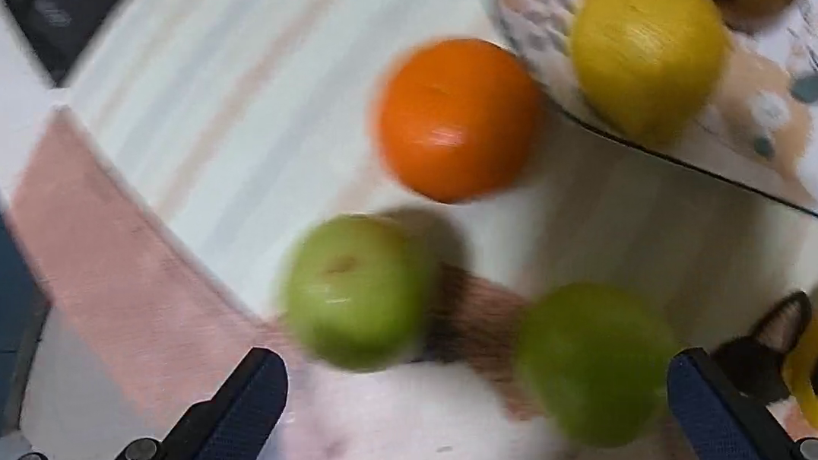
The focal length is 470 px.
How wide is the smooth orange at (461,108), so I know how far to open the claw?
5.6 cm.
In three-dimensional space, how far apart are the smooth orange at (461,108) and the green fruit at (595,351)?
8.9 cm.
